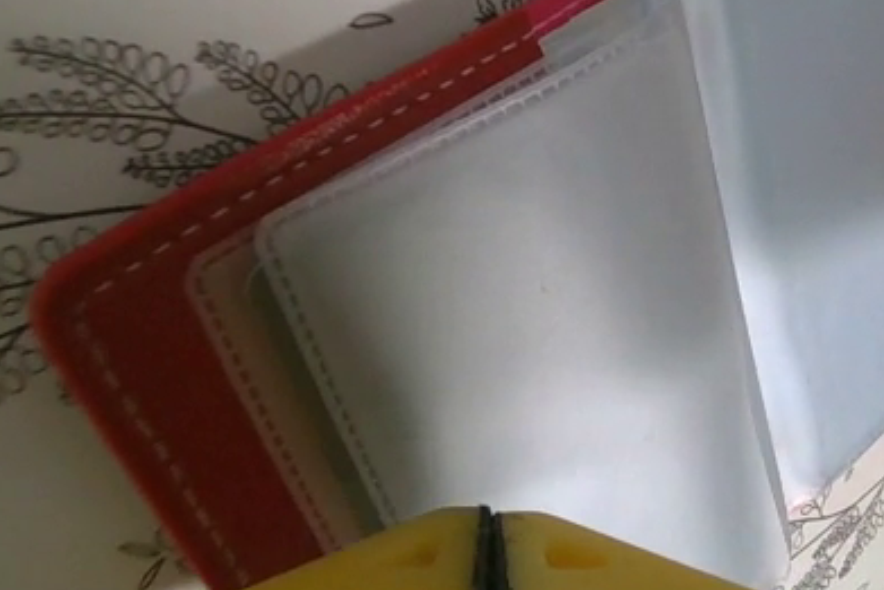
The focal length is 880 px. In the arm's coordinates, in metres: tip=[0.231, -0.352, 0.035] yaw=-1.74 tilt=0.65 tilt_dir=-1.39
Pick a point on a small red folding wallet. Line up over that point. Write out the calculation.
Small red folding wallet: at (575, 270)
Spot straight below the gripper: (448, 514)
Error right in the picture: about 0.019 m
Error up in the picture: about 0.026 m
Picture right, in the arm's axes = (cos(yaw), sin(yaw)) = (cos(-1.74), sin(-1.74)) = (-0.168, -0.986)
Picture up, in the arm's axes = (-sin(yaw), cos(yaw)) = (0.986, -0.168)
Move = error right * picture right + error up * picture up = 0.019 * (-0.168, -0.986) + 0.026 * (0.986, -0.168) = (0.022, -0.023) m
Goal = tip + move = (0.231, -0.352) + (0.022, -0.023) = (0.253, -0.375) m
Length of the move = sqrt(0.022^2 + (-0.023)^2) = 0.032 m
Already lined up (within 0.02 m)? 0.032 >= 0.02, so no
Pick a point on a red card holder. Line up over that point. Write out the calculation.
Red card holder: at (184, 383)
Spot straight below the gripper: (448, 514)
Error right in the picture: about -0.026 m
Error up in the picture: about 0.022 m
Picture right, in the arm's axes = (cos(yaw), sin(yaw)) = (cos(-1.74), sin(-1.74)) = (-0.168, -0.986)
Picture up, in the arm's axes = (-sin(yaw), cos(yaw)) = (0.986, -0.168)
Move = error right * picture right + error up * picture up = -0.026 * (-0.168, -0.986) + 0.022 * (0.986, -0.168) = (0.026, 0.022) m
Goal = tip + move = (0.231, -0.352) + (0.026, 0.022) = (0.257, -0.330) m
Length of the move = sqrt(0.026^2 + 0.022^2) = 0.034 m
Already lined up (within 0.02 m)? 0.034 >= 0.02, so no
